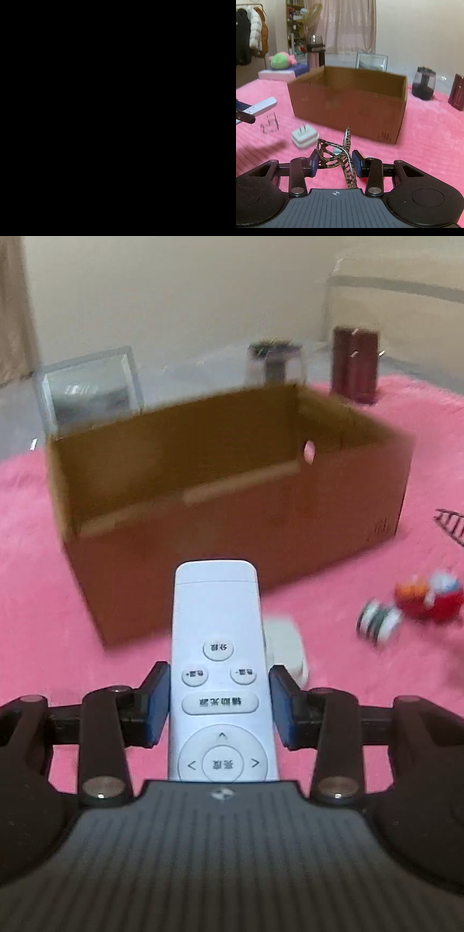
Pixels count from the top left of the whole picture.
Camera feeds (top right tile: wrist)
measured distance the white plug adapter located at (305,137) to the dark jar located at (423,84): 57 centimetres
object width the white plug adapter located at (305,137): 7 centimetres
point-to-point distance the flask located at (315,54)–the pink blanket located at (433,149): 77 centimetres
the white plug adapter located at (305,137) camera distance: 31 centimetres
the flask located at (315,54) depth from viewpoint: 73 centimetres
